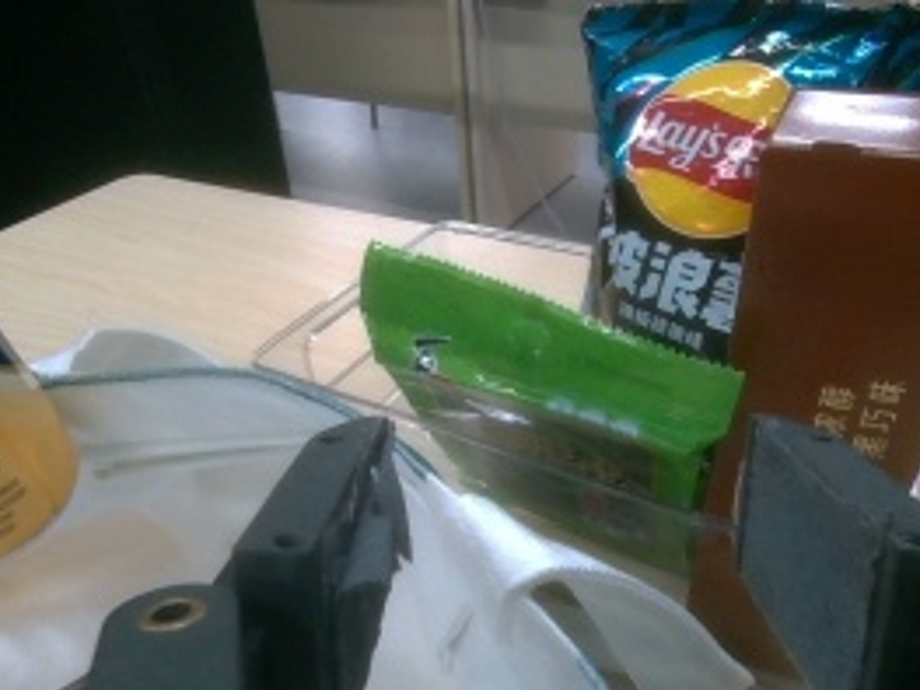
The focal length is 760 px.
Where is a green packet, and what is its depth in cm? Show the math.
Pixel: (578, 415)
Opposite edges: (374, 342), (704, 467)
Span in pixels = sqrt((704 - 374)^2 + (467 - 342)^2) = 353 px
Actual span ≈ 10.7 cm
Depth = focal length * actual span / span in pixels = 760 * 10.7 / 353 = 23.0 cm
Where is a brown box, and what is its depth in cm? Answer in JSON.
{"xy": [893, 169], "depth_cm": 15.8}
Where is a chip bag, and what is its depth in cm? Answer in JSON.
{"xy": [697, 64], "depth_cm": 25.7}
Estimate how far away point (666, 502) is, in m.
0.238
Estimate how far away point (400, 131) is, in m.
2.638
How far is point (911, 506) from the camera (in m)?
0.076
